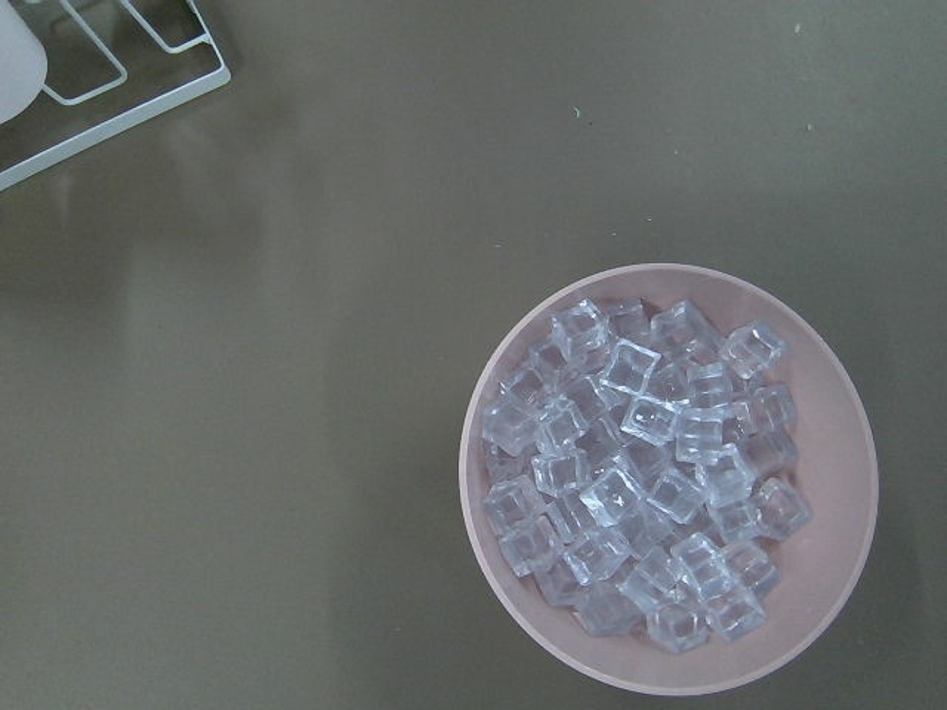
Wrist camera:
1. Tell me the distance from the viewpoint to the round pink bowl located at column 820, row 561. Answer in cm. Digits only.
34.1
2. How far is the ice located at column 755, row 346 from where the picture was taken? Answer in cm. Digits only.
35.6
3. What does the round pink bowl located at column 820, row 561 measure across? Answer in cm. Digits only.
20.0
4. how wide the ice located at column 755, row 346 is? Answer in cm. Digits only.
2.7
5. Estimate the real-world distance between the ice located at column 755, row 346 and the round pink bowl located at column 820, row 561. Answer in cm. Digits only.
11.1
